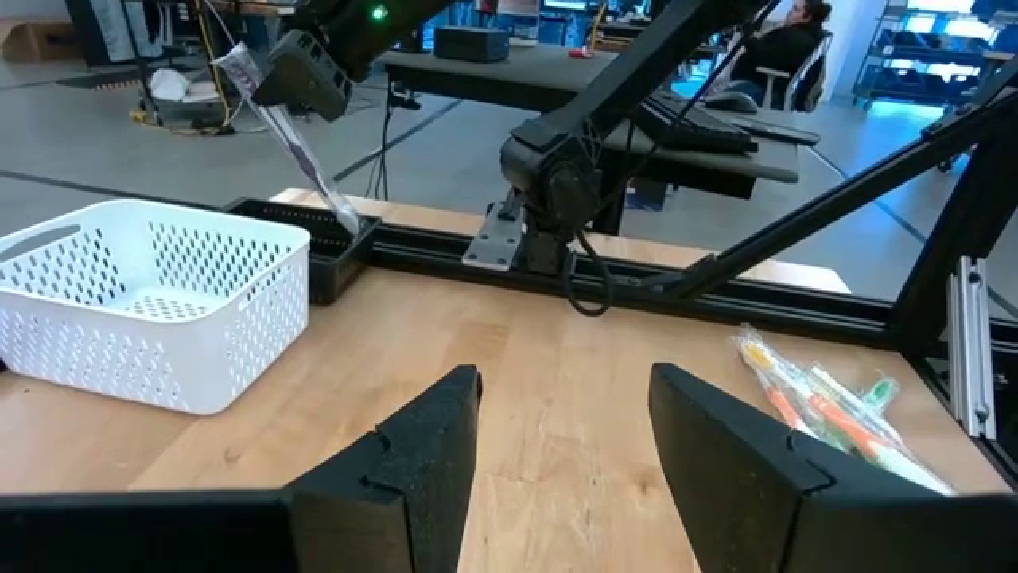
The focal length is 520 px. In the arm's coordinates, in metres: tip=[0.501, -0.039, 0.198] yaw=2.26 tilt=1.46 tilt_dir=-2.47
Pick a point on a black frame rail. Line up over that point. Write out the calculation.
Black frame rail: pixel (668, 272)
Spot straight below the gripper: below the image
Error right in the image ~ 0.160 m
Error up in the image ~ 0.381 m
Image right, in the arm's axes = (cos(yaw), sin(yaw)) = (cos(2.26), sin(2.26)) = (-0.636, 0.772)
Image up, in the arm's axes = (-sin(yaw), cos(yaw)) = (-0.772, -0.636)
Move = error right * image right + error up * image up = 0.160 * (-0.636, 0.772) + 0.381 * (-0.772, -0.636) = (-0.396, -0.119) m
Target = tip + move = (0.501, -0.039) + (-0.396, -0.119) = (0.105, -0.158) m
Distance to move = sqrt((-0.396)**2 + (-0.119)**2) = 0.413 m
Lined up before the move (within 0.02 m)? 0.413 >= 0.02, so no
